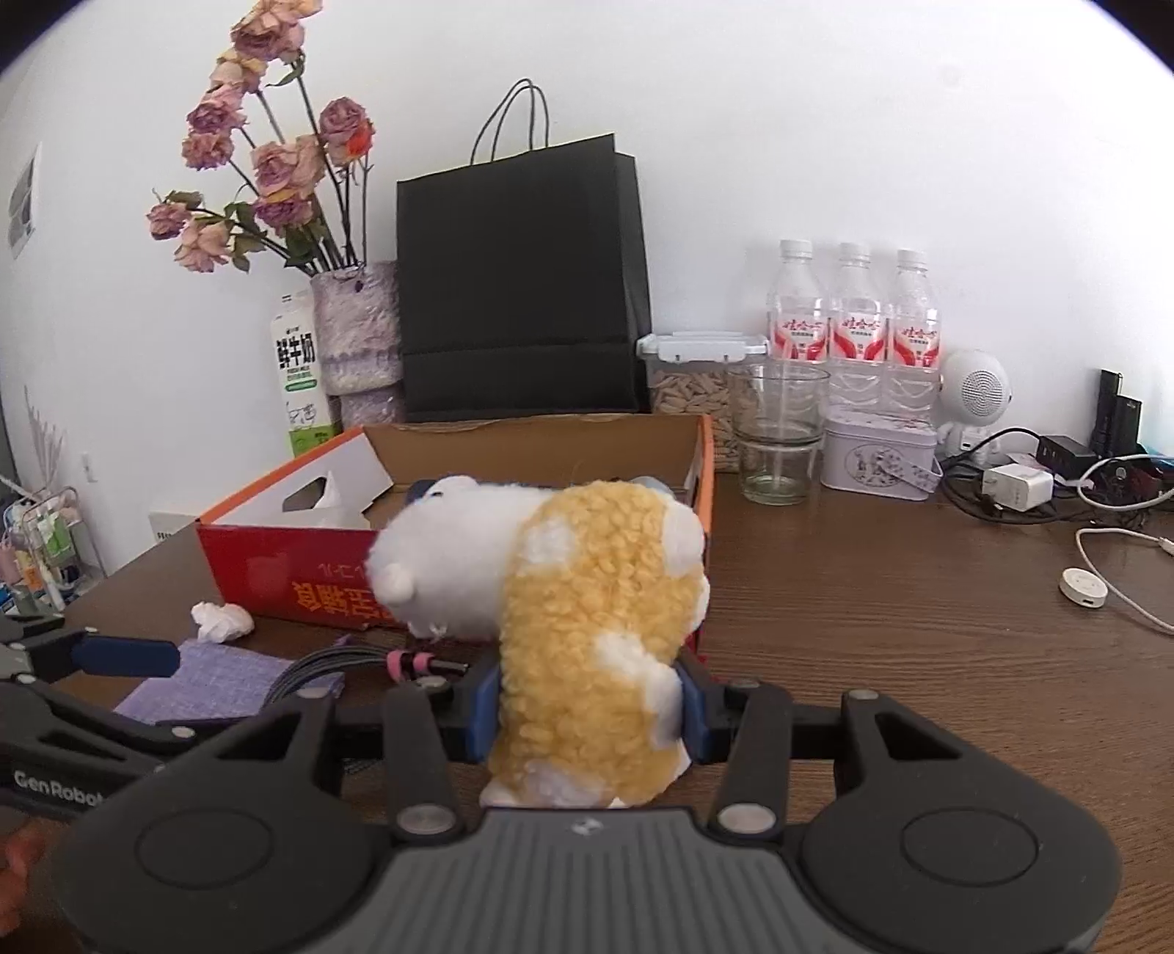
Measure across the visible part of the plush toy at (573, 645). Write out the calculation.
Real size ≈ 4.2 cm
Opposite edges: (500, 638), (675, 655)
Size in pixels = √((675 - 500)² + (655 - 638)²) = 176 px
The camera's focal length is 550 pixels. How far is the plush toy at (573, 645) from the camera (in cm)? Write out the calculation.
Distance from the camera = focal length · real size / size in pixels = 550 · 4.2 / 176 = 13.1 cm
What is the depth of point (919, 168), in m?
0.40
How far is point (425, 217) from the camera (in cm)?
48.2
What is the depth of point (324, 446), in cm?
44.3
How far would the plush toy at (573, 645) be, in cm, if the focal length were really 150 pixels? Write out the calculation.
Distance from the camera = focal length · real size / size in pixels = 150 · 4.2 / 176 = 3.6 cm
